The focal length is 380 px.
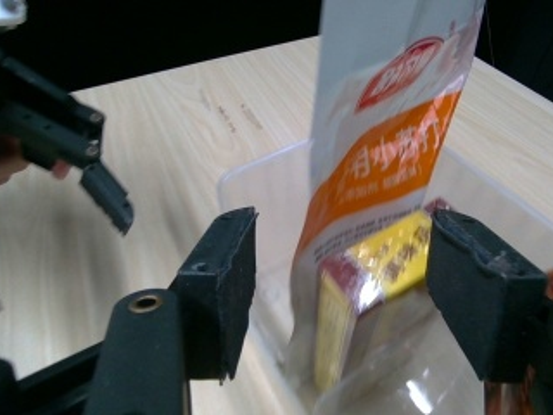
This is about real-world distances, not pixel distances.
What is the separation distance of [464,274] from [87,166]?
0.197 metres

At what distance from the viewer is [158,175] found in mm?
355

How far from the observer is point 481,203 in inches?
8.09

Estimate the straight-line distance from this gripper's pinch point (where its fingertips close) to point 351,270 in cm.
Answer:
2.2

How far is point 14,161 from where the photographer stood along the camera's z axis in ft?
0.754

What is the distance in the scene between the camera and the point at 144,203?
1.088ft

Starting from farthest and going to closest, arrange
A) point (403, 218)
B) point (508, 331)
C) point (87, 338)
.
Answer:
point (87, 338) > point (403, 218) > point (508, 331)

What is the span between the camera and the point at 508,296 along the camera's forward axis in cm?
6.4

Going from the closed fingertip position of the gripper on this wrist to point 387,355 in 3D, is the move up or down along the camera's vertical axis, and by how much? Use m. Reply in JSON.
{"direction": "down", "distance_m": 0.064}

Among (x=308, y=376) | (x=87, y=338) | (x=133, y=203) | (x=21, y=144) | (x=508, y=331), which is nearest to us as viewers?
(x=508, y=331)

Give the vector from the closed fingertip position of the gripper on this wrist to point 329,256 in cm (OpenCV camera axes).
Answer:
(0.1, 1.1, 2.0)

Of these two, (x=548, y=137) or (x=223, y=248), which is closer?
(x=223, y=248)

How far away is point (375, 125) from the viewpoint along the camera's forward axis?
12.2 centimetres

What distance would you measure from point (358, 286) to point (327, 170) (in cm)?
3.9

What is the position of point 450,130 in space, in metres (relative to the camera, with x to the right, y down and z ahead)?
(0.181, -0.080, 0.378)

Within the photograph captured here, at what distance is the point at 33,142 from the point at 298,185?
5.79 inches

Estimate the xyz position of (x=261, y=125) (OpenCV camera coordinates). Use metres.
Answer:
(-0.015, -0.086, 0.398)

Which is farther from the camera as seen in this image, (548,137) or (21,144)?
(548,137)

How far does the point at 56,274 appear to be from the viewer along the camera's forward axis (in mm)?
288

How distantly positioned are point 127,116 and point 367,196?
36.2 centimetres

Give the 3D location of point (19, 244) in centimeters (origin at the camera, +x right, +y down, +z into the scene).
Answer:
(-20.1, 2.9, 31.0)

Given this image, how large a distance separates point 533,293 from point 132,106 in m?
0.446

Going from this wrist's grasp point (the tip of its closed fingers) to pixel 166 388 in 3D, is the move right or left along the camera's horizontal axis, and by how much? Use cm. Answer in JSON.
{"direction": "left", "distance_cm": 3.1}

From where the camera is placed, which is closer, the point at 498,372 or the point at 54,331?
the point at 498,372

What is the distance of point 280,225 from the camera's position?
0.841 ft

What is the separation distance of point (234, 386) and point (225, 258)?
180 millimetres

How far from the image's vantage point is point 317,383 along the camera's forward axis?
0.605ft
